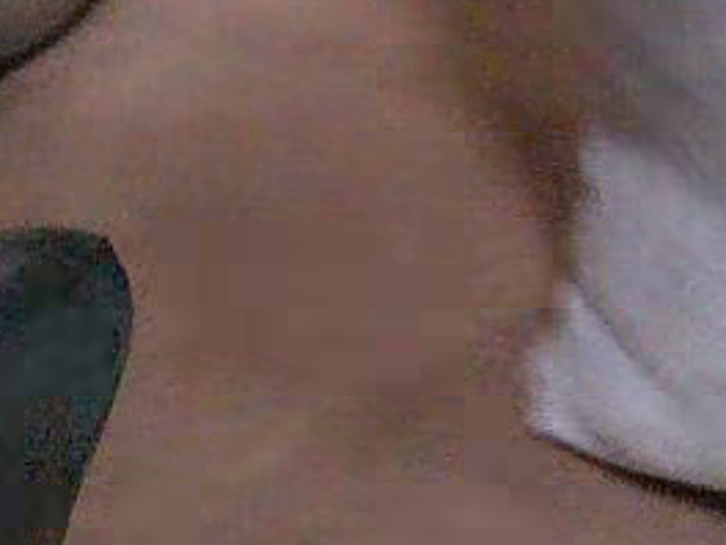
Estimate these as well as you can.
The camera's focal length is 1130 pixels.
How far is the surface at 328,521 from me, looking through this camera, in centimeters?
45 centimeters

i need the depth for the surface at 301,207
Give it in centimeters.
51 centimeters

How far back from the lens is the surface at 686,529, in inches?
18 inches

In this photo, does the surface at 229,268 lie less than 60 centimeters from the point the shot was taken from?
yes

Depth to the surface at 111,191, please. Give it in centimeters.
52 centimeters

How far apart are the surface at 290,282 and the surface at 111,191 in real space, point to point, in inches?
4 inches

